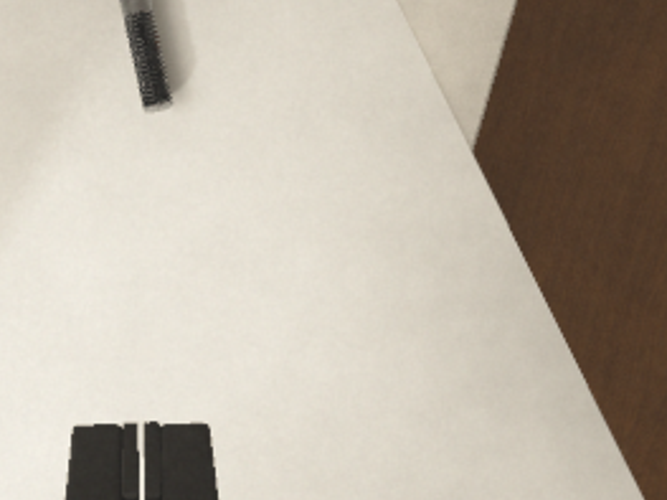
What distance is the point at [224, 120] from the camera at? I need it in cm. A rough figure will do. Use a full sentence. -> The point at [224, 120] sits 37 centimeters from the camera.
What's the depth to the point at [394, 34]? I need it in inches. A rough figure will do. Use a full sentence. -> Measured from the camera, the point at [394, 34] is 15 inches away.
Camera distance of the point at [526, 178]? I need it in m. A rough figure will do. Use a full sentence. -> Along the camera's viewing axis, the point at [526, 178] is 1.40 meters out.
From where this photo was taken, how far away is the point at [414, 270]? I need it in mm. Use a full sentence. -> Seen from the camera, the point at [414, 270] lies at a depth of 388 millimeters.
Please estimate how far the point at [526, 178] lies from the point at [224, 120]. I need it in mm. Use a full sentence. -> The 3D distance between the point at [526, 178] and the point at [224, 120] comes to 1099 millimeters.
